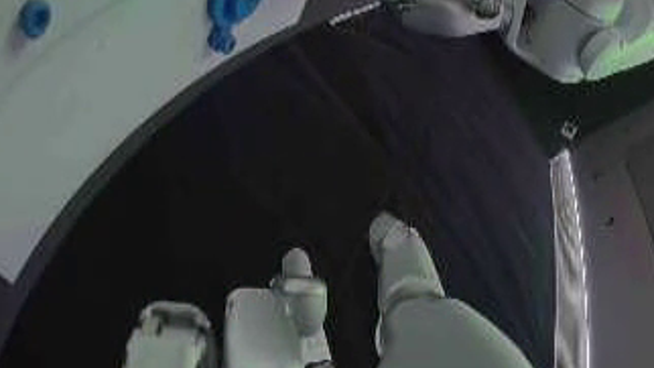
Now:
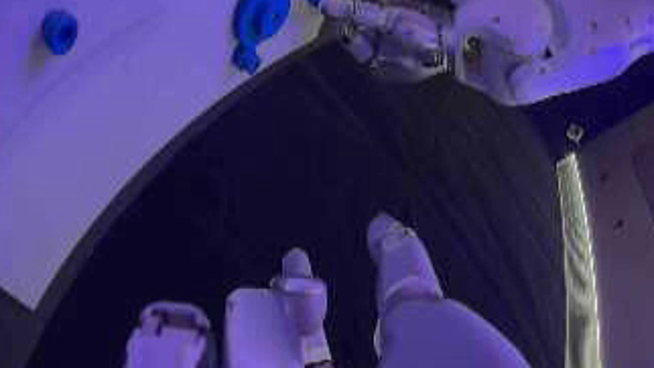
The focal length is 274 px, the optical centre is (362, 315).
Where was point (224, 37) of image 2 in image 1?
[199, 18]
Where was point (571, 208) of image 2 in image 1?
[563, 205]
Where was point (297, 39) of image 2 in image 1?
[276, 22]
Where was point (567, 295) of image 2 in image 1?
[557, 294]
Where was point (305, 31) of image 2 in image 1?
[285, 14]
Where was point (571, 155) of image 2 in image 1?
[565, 152]
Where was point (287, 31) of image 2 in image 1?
[264, 13]
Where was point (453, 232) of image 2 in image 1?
[442, 225]
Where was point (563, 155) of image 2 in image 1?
[557, 152]
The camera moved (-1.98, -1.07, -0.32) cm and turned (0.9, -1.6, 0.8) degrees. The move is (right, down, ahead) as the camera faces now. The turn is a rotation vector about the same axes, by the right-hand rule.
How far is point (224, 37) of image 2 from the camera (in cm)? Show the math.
Same point in image 1: (199, 18)
Lens distortion: too large to triangulate
Depth by eye ≈ 15.1 cm
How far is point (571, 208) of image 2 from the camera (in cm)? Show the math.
Same point in image 1: (563, 205)
Lens distortion: too large to triangulate
Depth by eye ≈ 203.5 cm
